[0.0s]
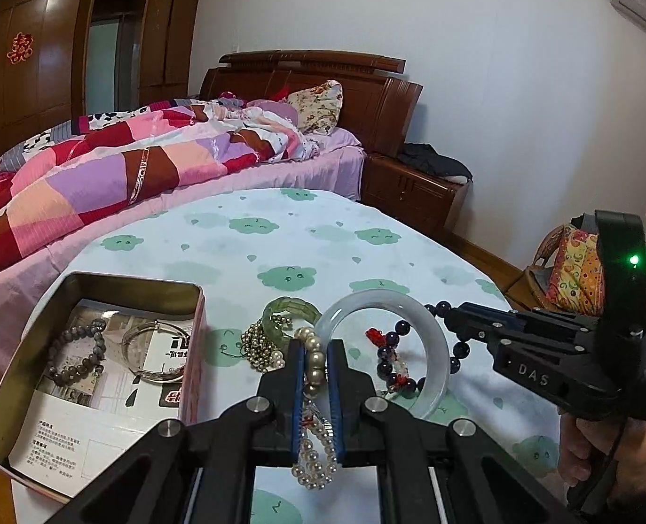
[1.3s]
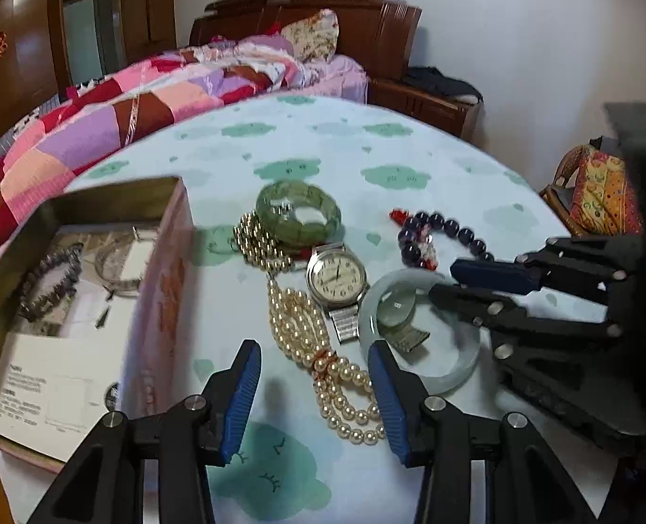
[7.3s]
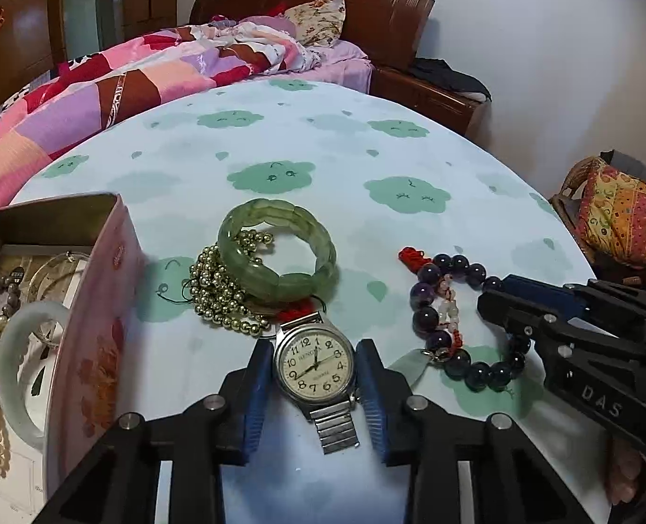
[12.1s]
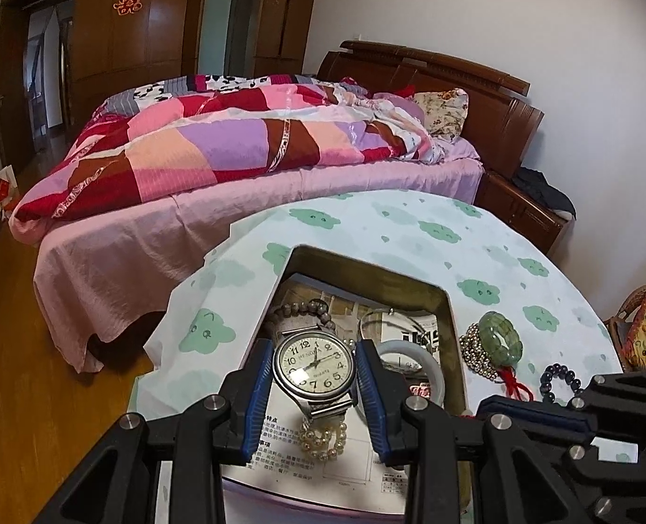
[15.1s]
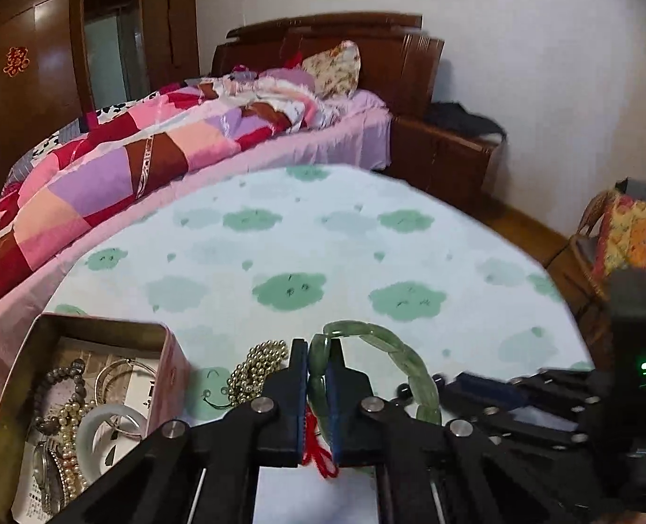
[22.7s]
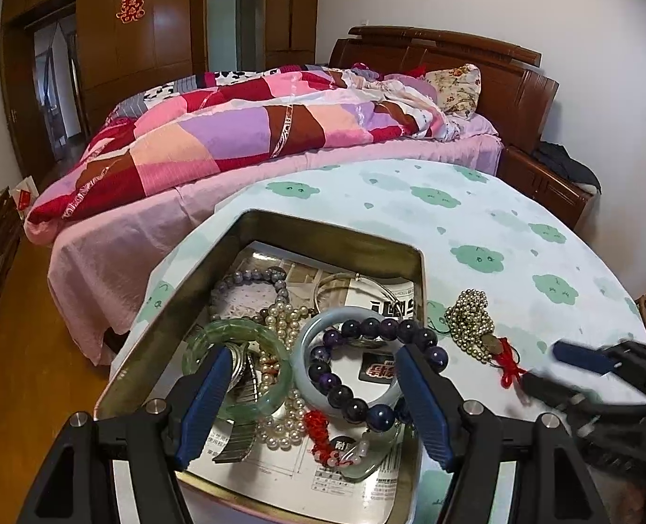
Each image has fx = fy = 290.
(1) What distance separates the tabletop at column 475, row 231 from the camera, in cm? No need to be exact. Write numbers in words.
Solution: thirty-one centimetres
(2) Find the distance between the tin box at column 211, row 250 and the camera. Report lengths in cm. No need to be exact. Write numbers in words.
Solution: nineteen centimetres
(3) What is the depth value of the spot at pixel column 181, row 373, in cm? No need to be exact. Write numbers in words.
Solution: sixteen centimetres
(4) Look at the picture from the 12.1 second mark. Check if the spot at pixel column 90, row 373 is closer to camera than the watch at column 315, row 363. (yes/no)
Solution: no
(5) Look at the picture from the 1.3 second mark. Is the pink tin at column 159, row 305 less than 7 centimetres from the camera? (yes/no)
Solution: no
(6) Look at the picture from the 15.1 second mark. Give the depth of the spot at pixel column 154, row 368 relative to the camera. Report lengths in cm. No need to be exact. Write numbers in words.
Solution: nineteen centimetres
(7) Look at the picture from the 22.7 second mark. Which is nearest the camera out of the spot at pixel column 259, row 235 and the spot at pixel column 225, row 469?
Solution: the spot at pixel column 225, row 469
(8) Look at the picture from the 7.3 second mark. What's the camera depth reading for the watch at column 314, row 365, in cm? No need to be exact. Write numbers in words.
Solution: eleven centimetres
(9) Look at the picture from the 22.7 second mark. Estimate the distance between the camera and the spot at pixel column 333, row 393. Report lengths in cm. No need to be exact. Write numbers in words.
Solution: fourteen centimetres
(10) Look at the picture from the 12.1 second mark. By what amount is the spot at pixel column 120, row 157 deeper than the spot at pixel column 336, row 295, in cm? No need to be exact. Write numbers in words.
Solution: thirty-two centimetres
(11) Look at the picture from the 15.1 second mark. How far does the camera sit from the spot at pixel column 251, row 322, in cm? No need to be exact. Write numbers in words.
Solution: twenty-three centimetres
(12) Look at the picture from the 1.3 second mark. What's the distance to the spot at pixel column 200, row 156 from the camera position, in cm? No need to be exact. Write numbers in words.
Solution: twenty-nine centimetres
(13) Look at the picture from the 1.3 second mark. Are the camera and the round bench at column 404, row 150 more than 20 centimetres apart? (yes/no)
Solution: yes
